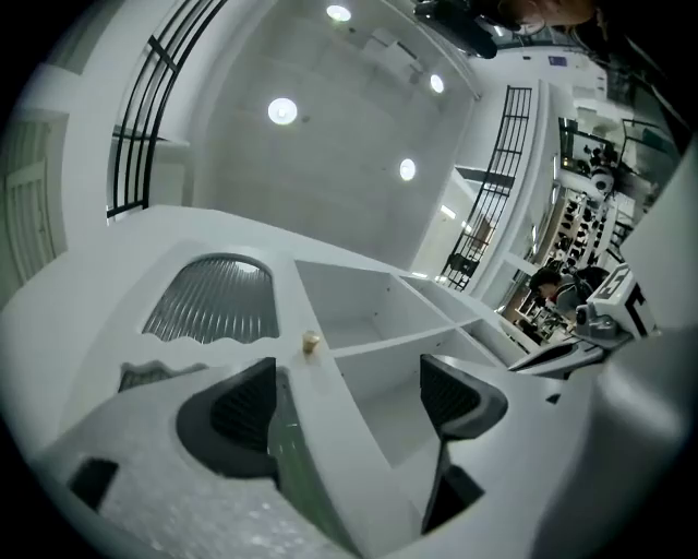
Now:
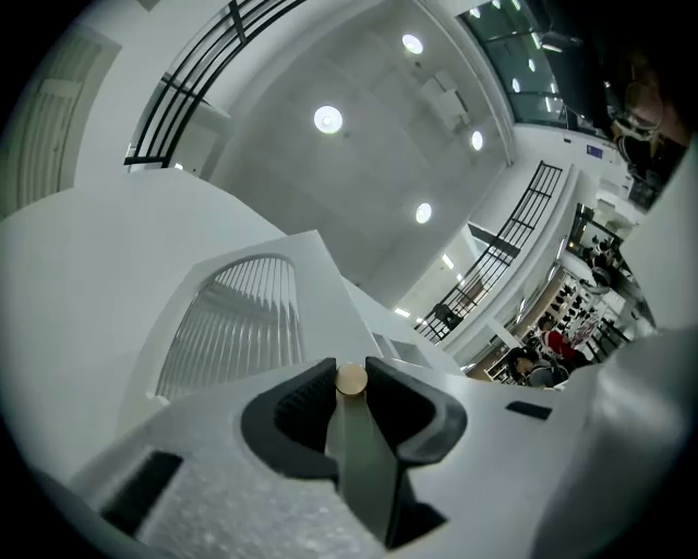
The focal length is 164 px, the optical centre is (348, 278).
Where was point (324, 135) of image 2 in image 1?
[283, 127]
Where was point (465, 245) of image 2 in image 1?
[459, 190]
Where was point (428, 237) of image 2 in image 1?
[419, 192]
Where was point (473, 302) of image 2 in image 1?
[485, 243]
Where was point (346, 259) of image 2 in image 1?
[347, 240]
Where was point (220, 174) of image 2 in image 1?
[200, 195]
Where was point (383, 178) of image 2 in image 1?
[356, 149]
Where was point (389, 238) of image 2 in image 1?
[382, 206]
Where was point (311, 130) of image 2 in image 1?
[269, 126]
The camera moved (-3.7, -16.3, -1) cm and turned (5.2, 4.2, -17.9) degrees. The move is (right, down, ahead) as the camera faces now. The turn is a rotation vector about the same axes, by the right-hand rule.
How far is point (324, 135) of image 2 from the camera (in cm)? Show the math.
In image 1: (283, 127)
Lens distortion: too large to triangulate
Depth ≈ 324.8 cm
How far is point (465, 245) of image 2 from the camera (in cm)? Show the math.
In image 1: (459, 190)
Lens distortion: too large to triangulate
Depth ≈ 575.6 cm
